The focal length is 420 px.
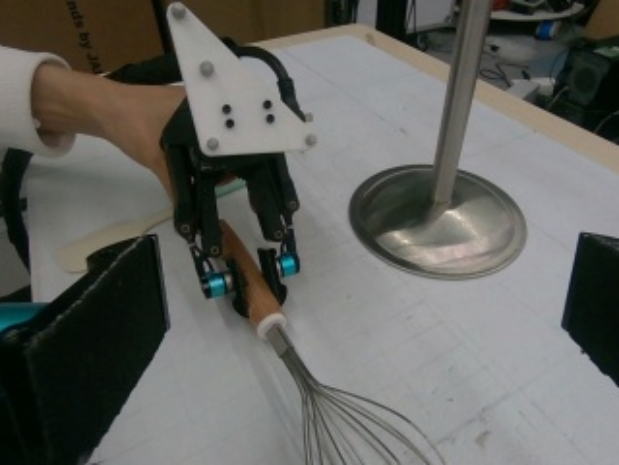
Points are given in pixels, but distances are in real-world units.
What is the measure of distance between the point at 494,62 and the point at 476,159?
7.108 ft

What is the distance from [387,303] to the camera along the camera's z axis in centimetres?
29.1

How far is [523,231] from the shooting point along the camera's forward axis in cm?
33.6

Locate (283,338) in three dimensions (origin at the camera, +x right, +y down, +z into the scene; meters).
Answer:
(-0.016, 0.063, 0.252)

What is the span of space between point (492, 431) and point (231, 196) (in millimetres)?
274

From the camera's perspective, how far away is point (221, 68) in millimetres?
202

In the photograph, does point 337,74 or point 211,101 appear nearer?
point 211,101

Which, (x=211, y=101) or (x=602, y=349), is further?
(x=211, y=101)

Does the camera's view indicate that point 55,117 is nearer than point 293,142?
No

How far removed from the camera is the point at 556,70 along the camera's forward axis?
2133 mm

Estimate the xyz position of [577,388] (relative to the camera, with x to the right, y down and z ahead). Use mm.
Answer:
(156, 90, 239)

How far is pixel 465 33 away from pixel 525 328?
19.1 centimetres

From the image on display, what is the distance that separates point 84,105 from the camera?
297 mm

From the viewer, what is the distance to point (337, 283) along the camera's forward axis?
0.305 metres

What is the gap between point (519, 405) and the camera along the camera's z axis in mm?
233

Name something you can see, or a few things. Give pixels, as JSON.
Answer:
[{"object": "wires", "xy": [335, 427]}]

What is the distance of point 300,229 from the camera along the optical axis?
351mm

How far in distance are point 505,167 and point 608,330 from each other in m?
0.365
